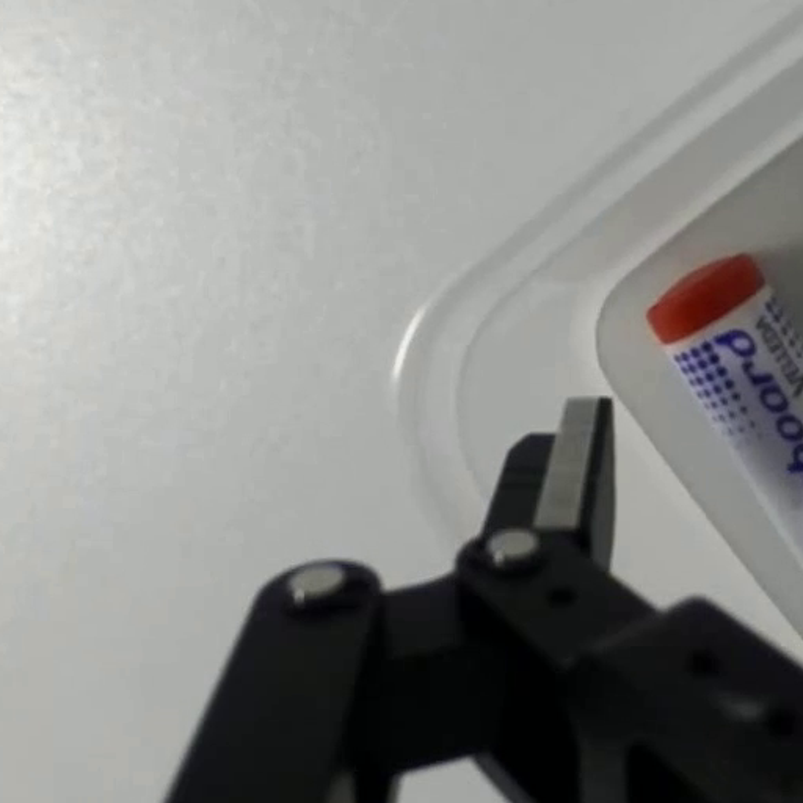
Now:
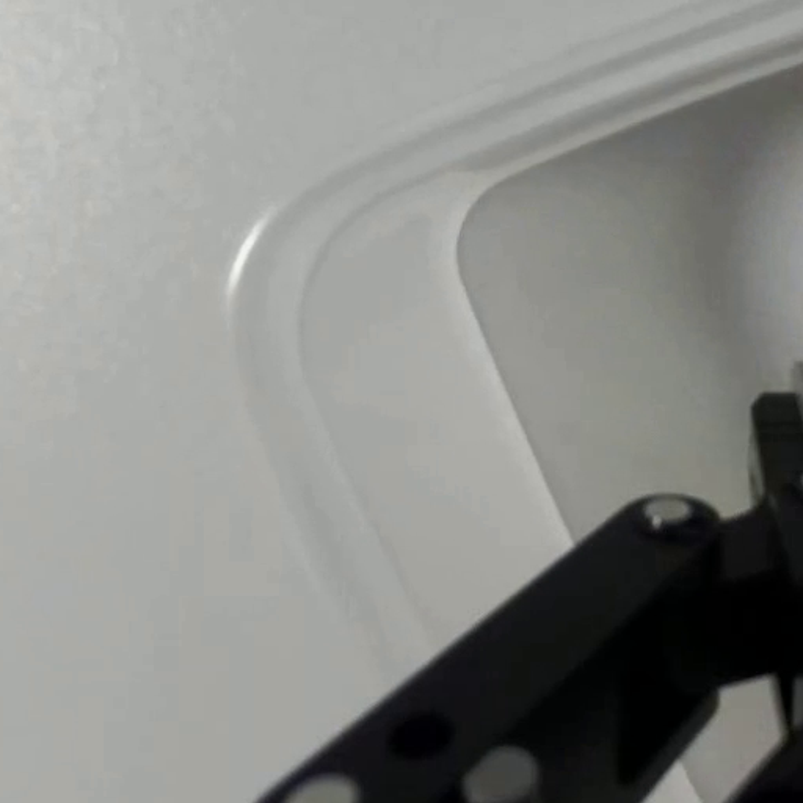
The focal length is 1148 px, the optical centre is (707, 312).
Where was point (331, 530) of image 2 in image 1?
hidden
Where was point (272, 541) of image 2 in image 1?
hidden
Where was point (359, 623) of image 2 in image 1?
hidden
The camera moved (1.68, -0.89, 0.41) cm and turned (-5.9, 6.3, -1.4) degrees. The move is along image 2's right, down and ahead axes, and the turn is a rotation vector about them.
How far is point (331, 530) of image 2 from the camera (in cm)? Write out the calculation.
Match in image 1: hidden, so can't triangulate
Depth by eye ≈ 20.4 cm
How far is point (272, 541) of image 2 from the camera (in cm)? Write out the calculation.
Match in image 1: hidden, so can't triangulate
Depth by eye ≈ 20.5 cm
